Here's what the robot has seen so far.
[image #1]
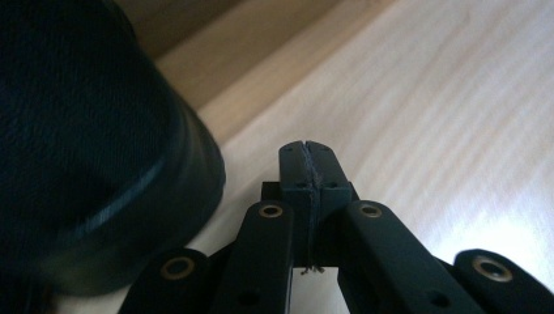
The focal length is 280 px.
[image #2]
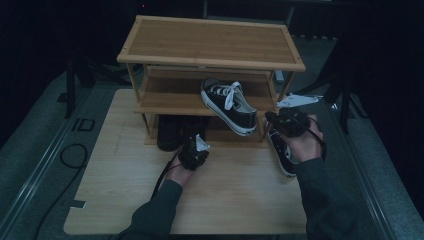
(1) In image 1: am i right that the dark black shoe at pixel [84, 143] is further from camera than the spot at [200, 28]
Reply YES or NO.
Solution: NO
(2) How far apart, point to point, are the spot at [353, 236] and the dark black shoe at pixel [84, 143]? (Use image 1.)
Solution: 2.8 inches
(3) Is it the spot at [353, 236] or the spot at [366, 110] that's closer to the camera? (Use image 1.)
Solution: the spot at [353, 236]
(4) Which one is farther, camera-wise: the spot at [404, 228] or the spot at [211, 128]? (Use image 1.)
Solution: the spot at [211, 128]
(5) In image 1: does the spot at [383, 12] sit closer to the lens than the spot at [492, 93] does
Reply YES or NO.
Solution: NO
